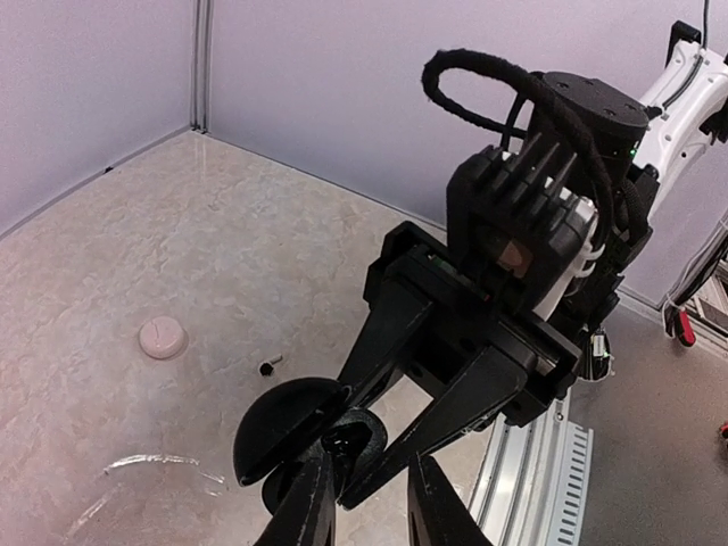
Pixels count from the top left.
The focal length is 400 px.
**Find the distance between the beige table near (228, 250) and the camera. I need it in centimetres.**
51.1

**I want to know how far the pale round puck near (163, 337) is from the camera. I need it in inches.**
14.8

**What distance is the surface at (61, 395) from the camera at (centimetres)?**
31.2

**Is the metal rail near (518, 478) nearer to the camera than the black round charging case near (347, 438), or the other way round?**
black round charging case

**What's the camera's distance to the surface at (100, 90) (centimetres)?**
53.3

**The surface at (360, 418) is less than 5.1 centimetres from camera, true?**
no

